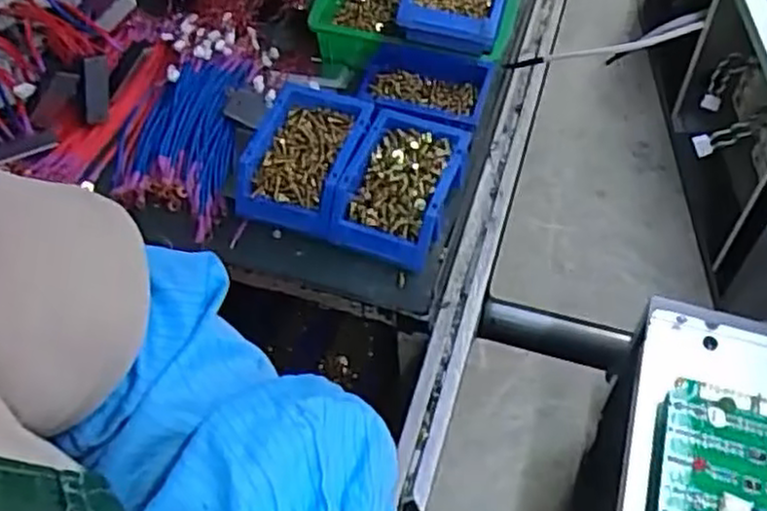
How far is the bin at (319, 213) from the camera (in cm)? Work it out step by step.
Edge pixels: (326, 90), (272, 225)
Actual size ≈ 16.0 cm
Size in the image = √((326 − 272)² + (225 − 90)²) = 145 px
Focal length ≈ 730 px
Distance from the camera = focal length × actual size ÷ size in the image = 730 × 16.0 ÷ 145 = 80.6 cm
